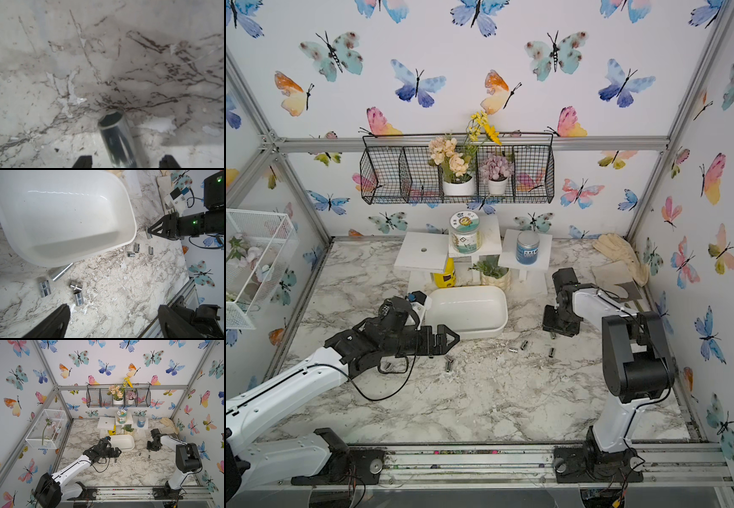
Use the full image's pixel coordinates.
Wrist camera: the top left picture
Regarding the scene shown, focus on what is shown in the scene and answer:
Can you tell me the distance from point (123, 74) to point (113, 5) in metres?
0.035

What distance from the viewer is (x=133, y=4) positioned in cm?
8.5

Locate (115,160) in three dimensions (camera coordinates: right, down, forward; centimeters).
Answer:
(0.2, 4.0, 10.3)

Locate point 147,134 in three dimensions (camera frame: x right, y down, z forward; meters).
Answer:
(0.022, 0.028, 0.109)

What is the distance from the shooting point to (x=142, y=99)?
0.102 meters

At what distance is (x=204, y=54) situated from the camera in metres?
0.087

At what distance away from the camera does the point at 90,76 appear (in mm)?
103

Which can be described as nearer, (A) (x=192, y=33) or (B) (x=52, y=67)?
(A) (x=192, y=33)

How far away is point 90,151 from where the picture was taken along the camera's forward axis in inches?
4.78

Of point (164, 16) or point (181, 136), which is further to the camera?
point (181, 136)

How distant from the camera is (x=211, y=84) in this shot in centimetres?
9.1

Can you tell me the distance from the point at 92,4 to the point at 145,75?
45 millimetres

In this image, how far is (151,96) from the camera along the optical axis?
0.100 meters

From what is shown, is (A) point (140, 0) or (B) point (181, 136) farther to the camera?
(B) point (181, 136)

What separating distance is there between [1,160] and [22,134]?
32mm

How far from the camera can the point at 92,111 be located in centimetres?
11.0

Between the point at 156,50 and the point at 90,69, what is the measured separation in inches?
1.50

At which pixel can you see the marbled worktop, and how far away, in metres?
(113,22), 0.089 metres
